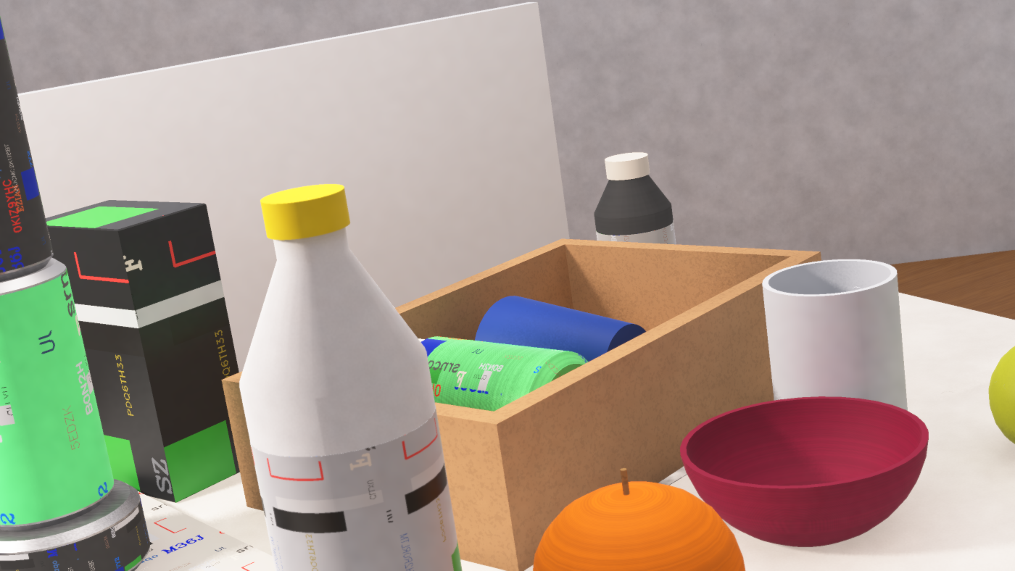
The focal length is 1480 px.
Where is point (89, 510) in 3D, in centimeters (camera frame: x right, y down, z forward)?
(-20.5, 11.0, 72.8)

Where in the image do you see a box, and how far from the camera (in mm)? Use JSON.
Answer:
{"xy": [153, 340], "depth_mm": 828}

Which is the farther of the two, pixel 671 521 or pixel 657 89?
pixel 657 89

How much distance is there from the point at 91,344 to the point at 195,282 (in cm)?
7.2

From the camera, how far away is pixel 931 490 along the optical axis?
720 millimetres

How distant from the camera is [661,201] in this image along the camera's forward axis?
102.5 cm

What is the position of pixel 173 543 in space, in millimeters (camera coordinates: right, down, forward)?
(-173, 133, 767)

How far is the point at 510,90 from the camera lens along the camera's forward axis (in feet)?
4.716

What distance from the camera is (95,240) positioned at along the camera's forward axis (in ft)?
2.700

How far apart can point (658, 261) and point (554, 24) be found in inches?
93.26

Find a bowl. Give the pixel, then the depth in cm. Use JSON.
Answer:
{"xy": [803, 458], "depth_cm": 74.0}

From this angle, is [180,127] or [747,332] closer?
[747,332]

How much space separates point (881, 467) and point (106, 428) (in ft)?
1.459

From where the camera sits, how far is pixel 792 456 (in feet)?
2.433

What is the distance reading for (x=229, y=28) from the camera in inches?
130.20

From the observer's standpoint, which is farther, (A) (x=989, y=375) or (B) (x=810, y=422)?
(A) (x=989, y=375)

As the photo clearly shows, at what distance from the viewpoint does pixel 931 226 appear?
3319 mm

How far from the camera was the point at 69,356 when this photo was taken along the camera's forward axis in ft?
2.340

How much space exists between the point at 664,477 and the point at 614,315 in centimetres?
22.8
